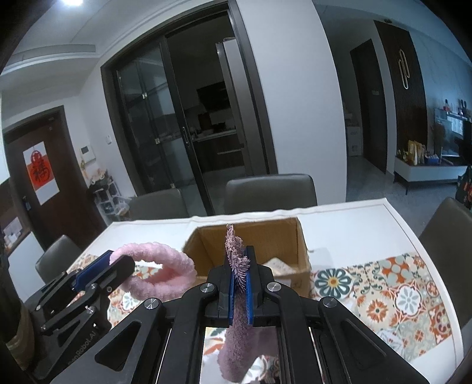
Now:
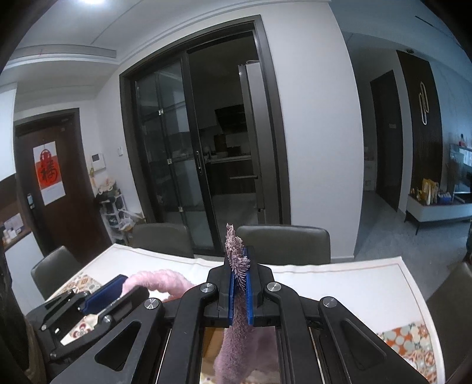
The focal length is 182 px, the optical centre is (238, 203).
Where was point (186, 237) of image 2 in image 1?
[180, 201]
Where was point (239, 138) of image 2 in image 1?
[223, 115]
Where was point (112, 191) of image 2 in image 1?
[105, 179]
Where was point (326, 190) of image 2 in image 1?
[310, 151]
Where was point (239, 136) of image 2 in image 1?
[223, 113]
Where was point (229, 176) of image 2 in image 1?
[216, 152]
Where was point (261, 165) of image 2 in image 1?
[246, 134]
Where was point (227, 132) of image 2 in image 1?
[210, 110]
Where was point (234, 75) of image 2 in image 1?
[212, 53]
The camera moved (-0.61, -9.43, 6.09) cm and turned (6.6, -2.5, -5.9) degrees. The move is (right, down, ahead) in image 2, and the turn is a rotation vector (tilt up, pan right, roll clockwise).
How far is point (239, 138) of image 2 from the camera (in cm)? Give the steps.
Match in image 1: (223, 115)
Lens distortion: too large to triangulate
Estimated depth ≈ 349.0 cm
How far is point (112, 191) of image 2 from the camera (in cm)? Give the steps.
Match in image 1: (105, 179)
Lens distortion: too large to triangulate
Estimated depth ≈ 175.2 cm
